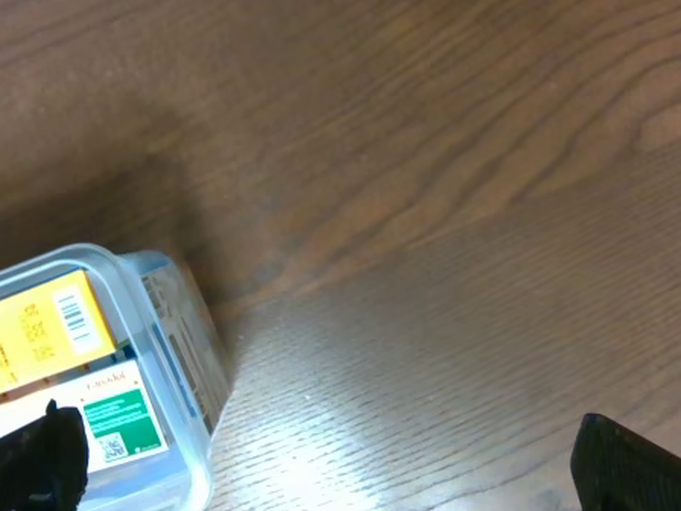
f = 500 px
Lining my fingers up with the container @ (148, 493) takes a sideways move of 0.095 m to the left.
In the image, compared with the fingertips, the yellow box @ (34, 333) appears higher.
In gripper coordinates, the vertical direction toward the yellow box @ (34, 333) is down.
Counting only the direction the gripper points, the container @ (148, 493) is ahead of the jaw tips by 0.113 m.
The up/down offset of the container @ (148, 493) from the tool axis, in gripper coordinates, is 0.142 m down.
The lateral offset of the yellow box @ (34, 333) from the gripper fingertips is 0.132 m to the left.
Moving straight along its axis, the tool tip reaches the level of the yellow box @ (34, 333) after 0.114 m.
